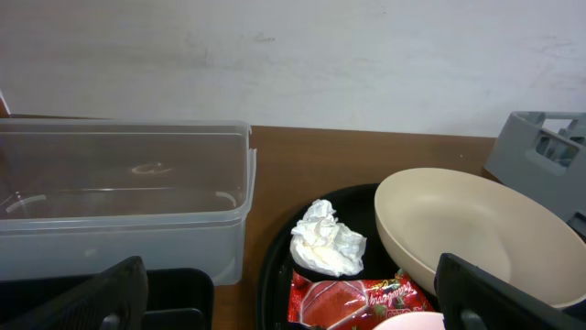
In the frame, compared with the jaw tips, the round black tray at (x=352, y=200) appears higher.
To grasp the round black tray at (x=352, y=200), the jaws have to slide right.
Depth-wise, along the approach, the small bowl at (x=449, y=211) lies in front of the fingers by 10 inches.
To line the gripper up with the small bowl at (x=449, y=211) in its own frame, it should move 8 inches right and 6 inches down.
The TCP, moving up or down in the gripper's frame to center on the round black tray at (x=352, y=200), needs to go 6 inches down.
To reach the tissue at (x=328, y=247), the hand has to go right.
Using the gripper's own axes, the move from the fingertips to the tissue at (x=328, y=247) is 1 inch right, 5 inches down and 6 inches forward.
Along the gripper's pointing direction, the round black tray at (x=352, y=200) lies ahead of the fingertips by 11 inches.
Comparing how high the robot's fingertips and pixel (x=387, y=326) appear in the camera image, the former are higher.
